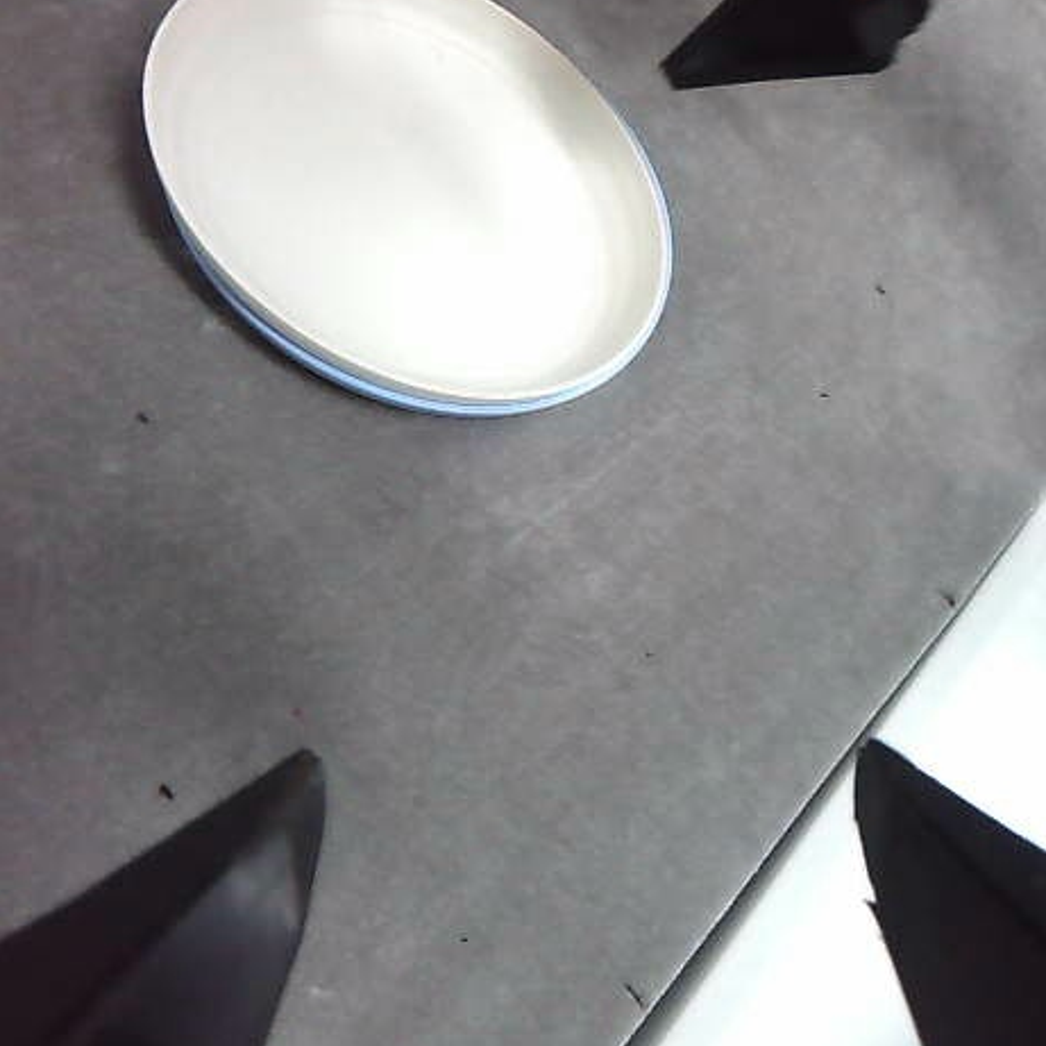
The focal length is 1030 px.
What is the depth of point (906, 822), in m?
0.10
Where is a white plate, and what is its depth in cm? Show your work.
Location: (386, 162)
Opposite edges: (169, 195), (661, 195)
Apparent size = 661 - 169 = 492 px
Actual size ≈ 19.5 cm
Distance from the camera = focal length · actual size / apparent size = 1030 · 19.5 / 492 = 40.8 cm
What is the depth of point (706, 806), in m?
0.37
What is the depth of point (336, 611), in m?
0.34
